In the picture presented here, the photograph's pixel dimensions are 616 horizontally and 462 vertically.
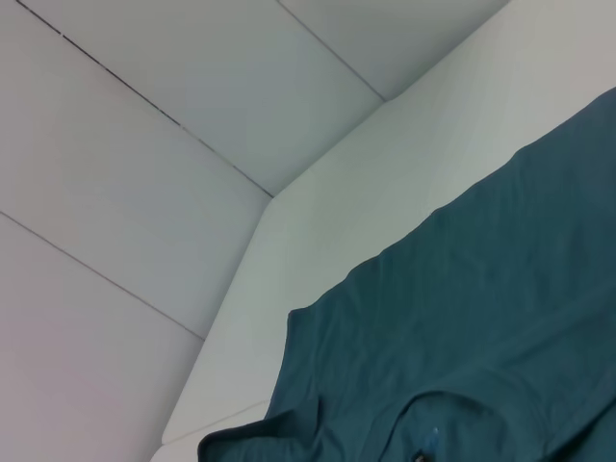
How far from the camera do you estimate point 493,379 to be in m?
0.424

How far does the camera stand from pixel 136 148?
3.883 feet

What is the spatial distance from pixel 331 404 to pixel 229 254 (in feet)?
2.238

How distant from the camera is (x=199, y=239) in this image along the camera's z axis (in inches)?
47.21

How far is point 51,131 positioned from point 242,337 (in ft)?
1.751

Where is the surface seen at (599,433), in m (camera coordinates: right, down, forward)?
(0.160, 0.112, 0.329)

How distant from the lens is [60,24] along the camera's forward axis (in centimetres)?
114.1

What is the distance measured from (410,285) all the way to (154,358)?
0.613 meters

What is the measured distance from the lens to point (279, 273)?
0.980m

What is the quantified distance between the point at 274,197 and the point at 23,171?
20.39 inches

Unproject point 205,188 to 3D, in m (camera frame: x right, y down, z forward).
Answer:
(-0.232, -0.097, 1.253)

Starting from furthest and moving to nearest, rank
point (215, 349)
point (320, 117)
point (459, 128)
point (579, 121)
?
point (320, 117) > point (215, 349) > point (459, 128) > point (579, 121)

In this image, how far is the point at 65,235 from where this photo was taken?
3.404 ft

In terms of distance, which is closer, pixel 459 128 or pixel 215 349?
pixel 459 128

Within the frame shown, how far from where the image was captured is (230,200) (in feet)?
4.207

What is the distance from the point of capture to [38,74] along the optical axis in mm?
1112

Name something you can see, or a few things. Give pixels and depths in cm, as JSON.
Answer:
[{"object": "blue shirt", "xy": [500, 318], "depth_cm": 46.2}]

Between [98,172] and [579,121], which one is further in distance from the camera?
[98,172]
